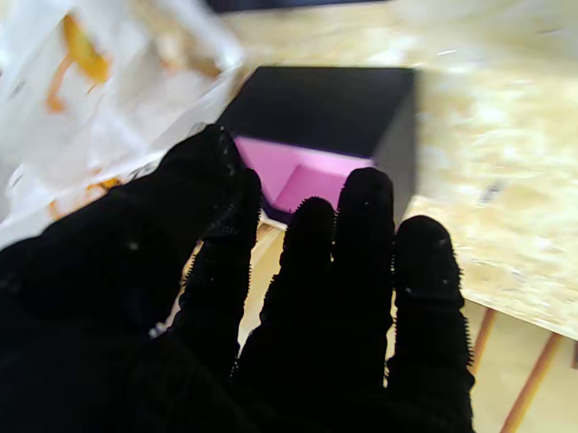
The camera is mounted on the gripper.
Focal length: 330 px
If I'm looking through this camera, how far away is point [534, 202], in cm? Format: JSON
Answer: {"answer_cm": 26.1}
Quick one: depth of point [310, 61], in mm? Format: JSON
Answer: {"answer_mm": 245}
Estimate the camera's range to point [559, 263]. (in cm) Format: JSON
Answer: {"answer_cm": 30.5}
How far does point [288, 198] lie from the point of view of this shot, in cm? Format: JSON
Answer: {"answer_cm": 35.1}
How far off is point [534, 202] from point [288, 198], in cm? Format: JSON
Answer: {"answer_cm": 20.0}
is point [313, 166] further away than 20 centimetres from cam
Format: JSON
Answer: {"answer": true}
